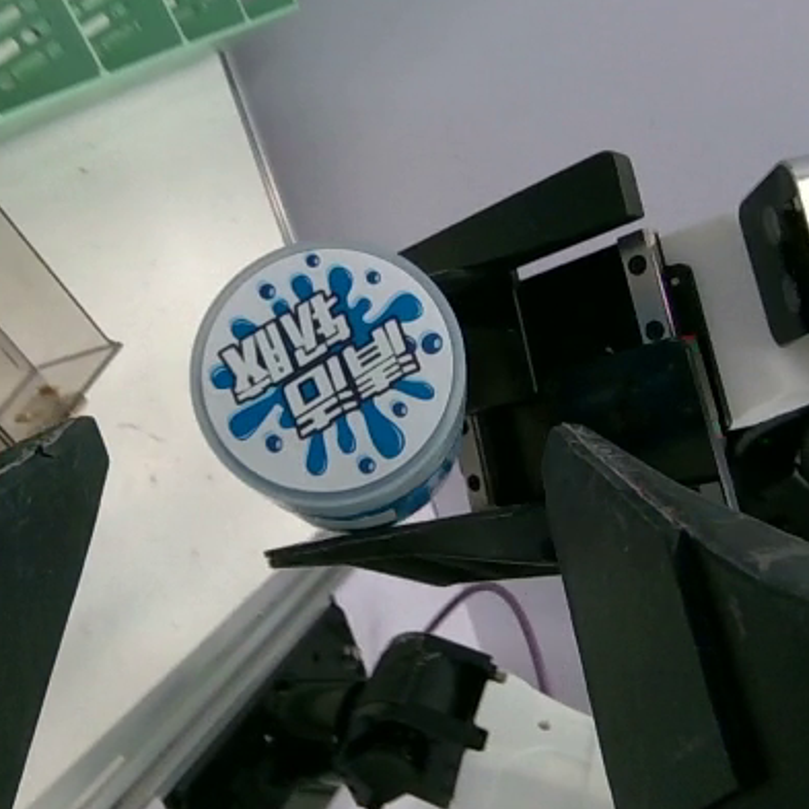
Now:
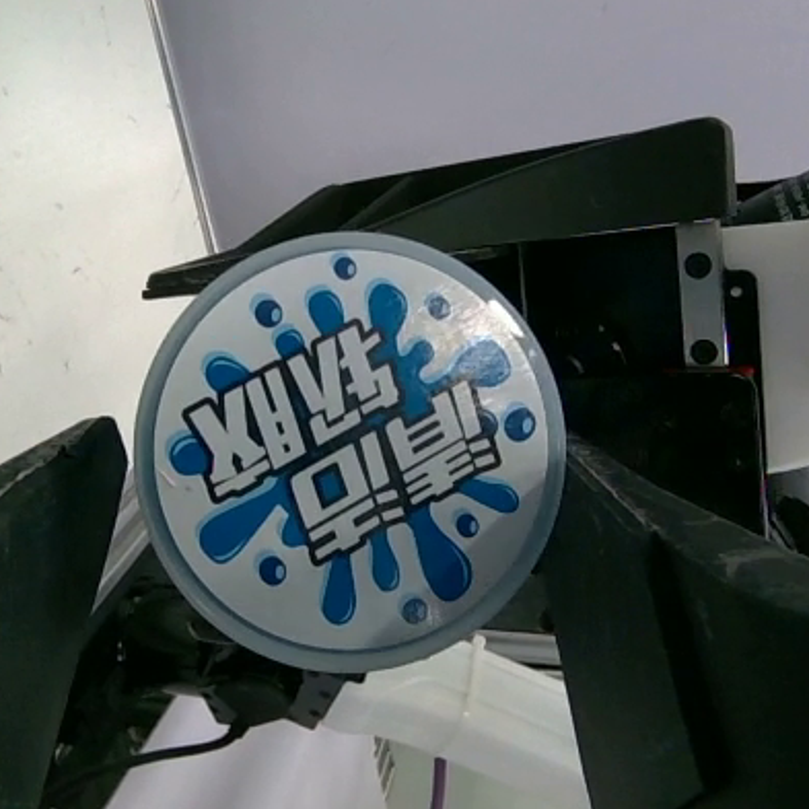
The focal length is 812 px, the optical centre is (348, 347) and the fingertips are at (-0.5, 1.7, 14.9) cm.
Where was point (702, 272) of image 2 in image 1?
[641, 269]
